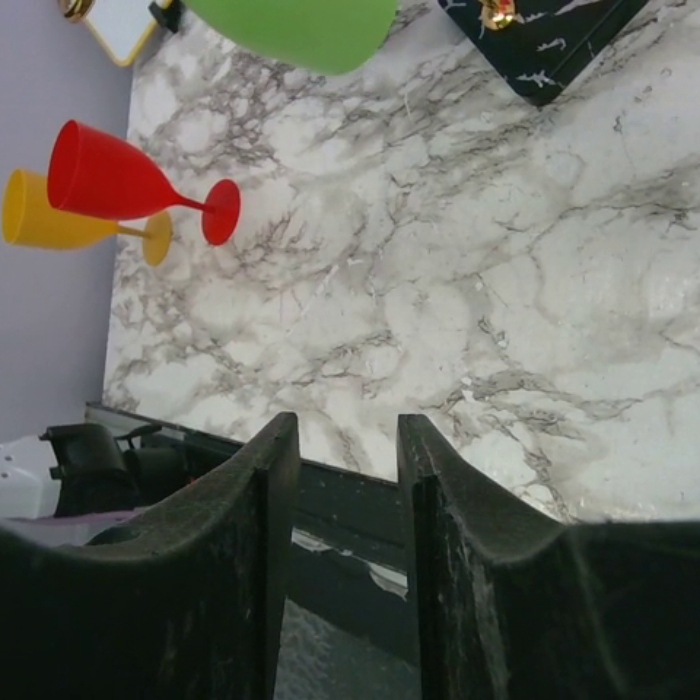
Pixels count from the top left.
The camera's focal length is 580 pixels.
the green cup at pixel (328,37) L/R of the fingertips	left
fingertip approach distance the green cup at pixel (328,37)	197 millimetres
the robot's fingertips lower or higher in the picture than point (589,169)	lower
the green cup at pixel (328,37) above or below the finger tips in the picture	above
